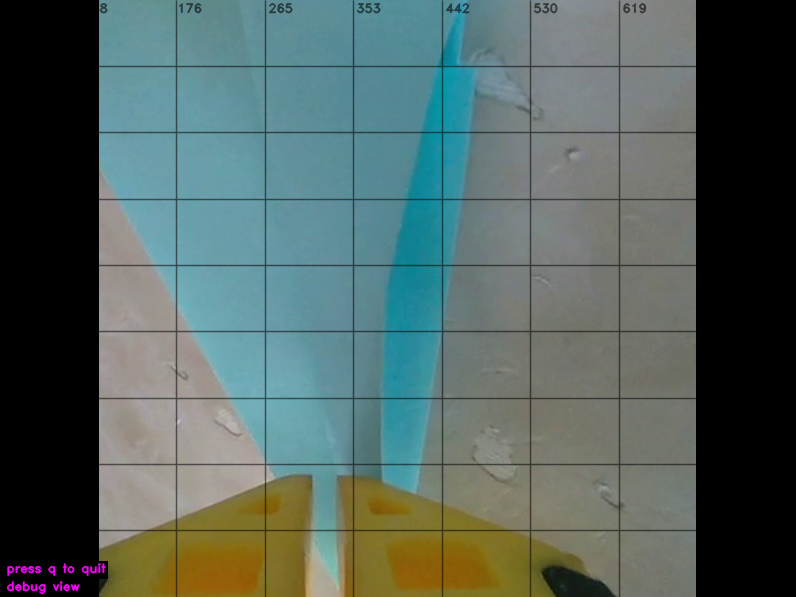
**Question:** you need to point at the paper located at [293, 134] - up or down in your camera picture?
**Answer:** Needs to go up.

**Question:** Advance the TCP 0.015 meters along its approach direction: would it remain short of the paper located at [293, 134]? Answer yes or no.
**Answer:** Yes.

